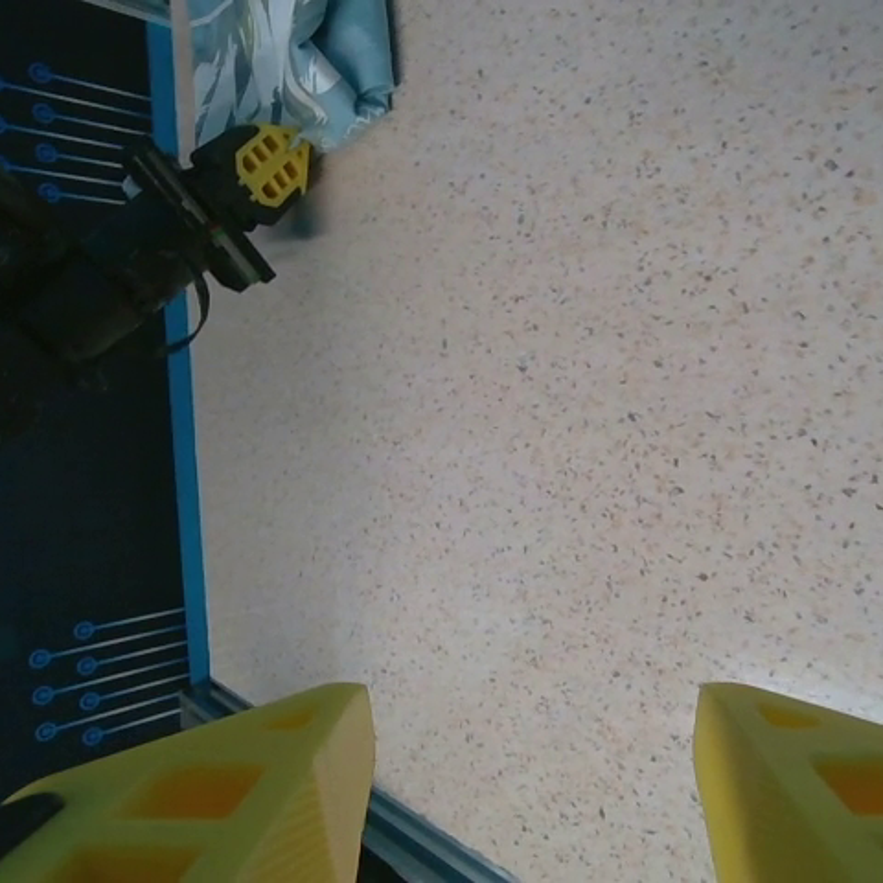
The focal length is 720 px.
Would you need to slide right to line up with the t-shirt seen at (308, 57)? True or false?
false
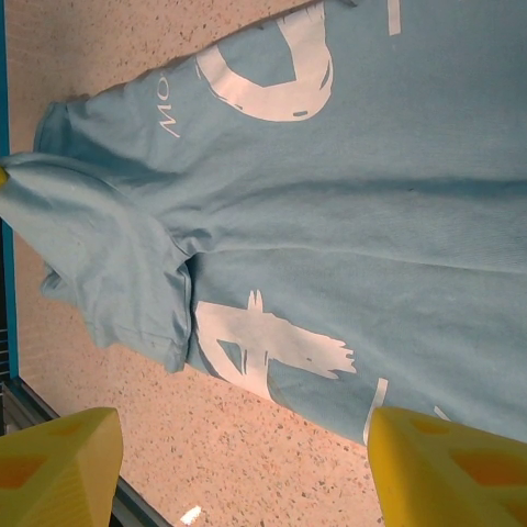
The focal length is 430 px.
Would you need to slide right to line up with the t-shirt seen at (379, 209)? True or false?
true
